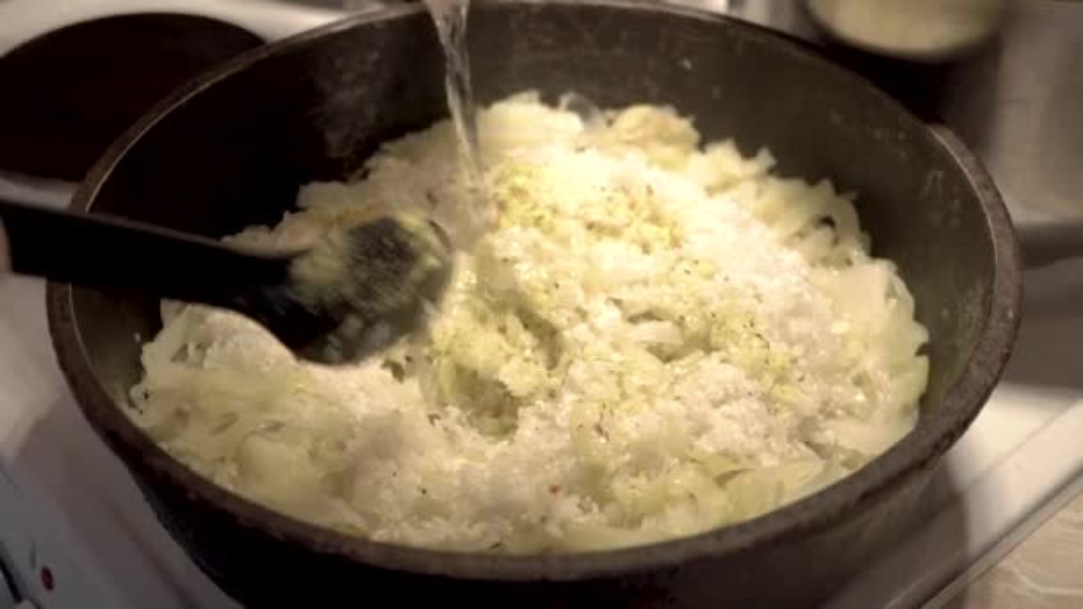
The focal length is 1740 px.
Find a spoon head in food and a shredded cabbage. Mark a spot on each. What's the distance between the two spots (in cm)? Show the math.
Spoon head in food: at (364, 287), depth: about 48.4 cm
Shredded cabbage: at (563, 346), depth: about 52.5 cm
Difference across the image: about 5.9 cm
Depth difference = 52.5 - 48.4 = 4.1 cm
Total distance = sqrt(difference across the image^2 + depth difference^2) = sqrt(5.9^2 + 4.1^2) = 7.2 cm
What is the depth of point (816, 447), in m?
0.502
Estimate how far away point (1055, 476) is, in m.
0.493
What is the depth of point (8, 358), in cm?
51.9
